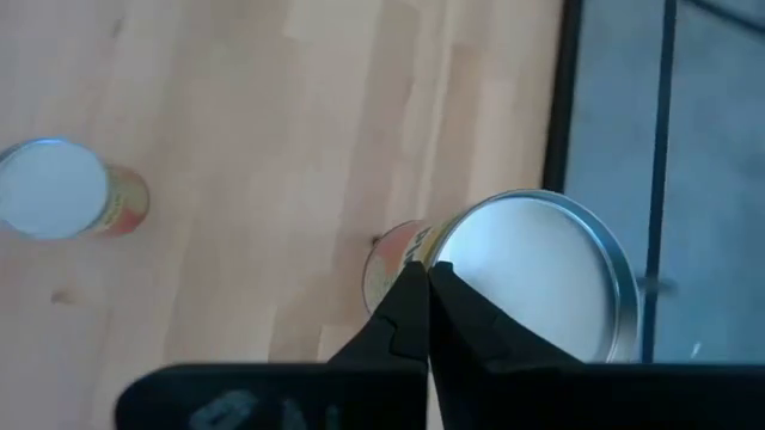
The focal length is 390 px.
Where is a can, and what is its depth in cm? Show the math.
Location: (73, 196)
Edges: (74, 143), (74, 235)
Apparent span = 235 - 143 = 92 px
Physical span ~ 6.2 cm
Distance = focal length * physical span / apparent span = 390 * 6.2 / 92 = 26.3 cm
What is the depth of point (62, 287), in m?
0.332
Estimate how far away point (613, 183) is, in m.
1.586
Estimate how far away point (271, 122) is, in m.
0.392
